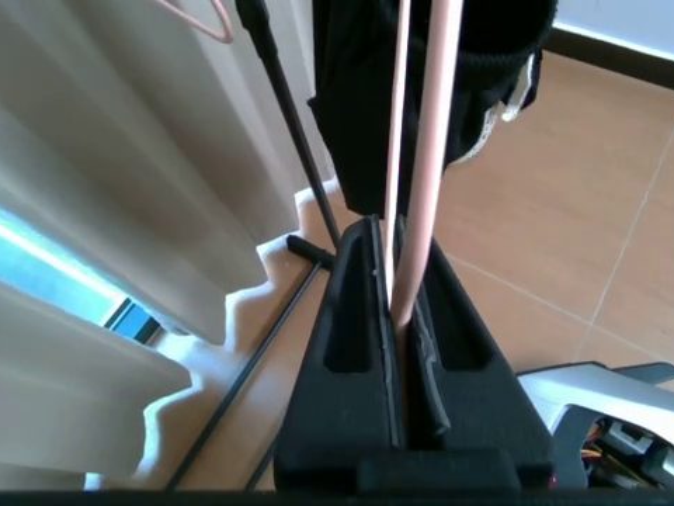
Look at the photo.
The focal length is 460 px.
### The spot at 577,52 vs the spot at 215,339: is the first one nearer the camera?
No.

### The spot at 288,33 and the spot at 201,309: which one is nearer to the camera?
spot at 288,33

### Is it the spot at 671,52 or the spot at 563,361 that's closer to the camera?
spot at 563,361

